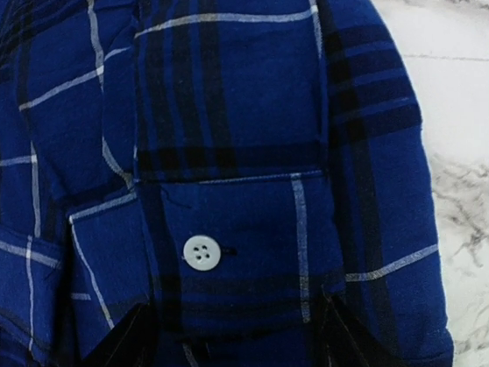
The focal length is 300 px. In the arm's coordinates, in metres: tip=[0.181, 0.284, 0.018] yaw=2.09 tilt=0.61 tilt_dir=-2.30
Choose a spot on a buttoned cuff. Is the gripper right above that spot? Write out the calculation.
Buttoned cuff: pixel (236, 256)
Spot straight below the gripper: (232, 318)
Error right in the image ≈ 0.002 m
Error up in the image ≈ 0.023 m
Image right, in the arm's axes = (cos(yaw), sin(yaw)) = (cos(2.09), sin(2.09)) = (-0.496, 0.868)
Image up, in the arm's axes = (-sin(yaw), cos(yaw)) = (-0.868, -0.496)
Move = error right × image right + error up × image up = 0.002 × (-0.496, 0.868) + 0.023 × (-0.868, -0.496) = (-0.021, -0.010) m
Target = tip + move = (0.181, 0.284) + (-0.021, -0.010) = (0.160, 0.274) m
Distance to move = √((-0.021)² + (-0.010)²) = 0.023 m
Lined up (within 0.02 m)? 0.023 ≥ 0.02, so no
